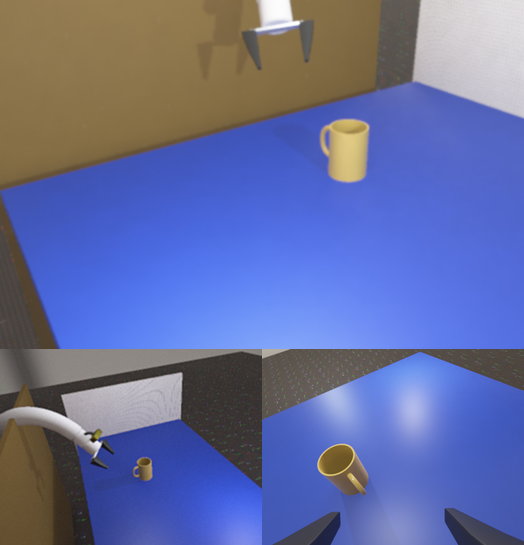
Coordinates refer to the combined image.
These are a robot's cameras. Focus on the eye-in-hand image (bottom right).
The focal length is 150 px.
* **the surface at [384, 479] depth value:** 363 mm.
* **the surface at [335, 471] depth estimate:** 351 mm.
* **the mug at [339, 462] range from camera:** 354 mm.
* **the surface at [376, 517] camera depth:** 310 mm.
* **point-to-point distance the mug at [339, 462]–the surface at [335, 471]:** 24 mm.
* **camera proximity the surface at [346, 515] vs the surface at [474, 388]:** The surface at [346, 515].
